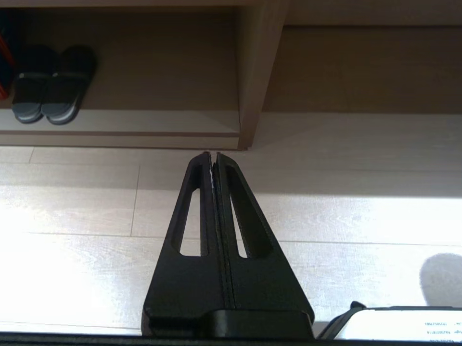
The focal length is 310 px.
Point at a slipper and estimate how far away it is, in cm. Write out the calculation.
Pixel: (39, 58)
Edges: (15, 81), (45, 86)
Span in the image = √((45 - 15)² + (86 - 81)²) = 30 px
Real span ≈ 8.6 cm
Depth = focal length × real span / span in the image = 310 × 8.6 / 30 = 88.9 cm
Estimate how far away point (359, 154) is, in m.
0.83
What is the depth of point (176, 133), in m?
0.80
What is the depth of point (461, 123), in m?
0.86
